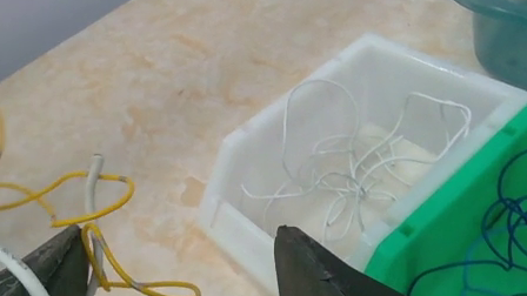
Prompt: Fingertips to the white bin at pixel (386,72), what's the distance? Use a full sentence.
Response: From the fingertips, the distance to the white bin comes to 26.5 centimetres.

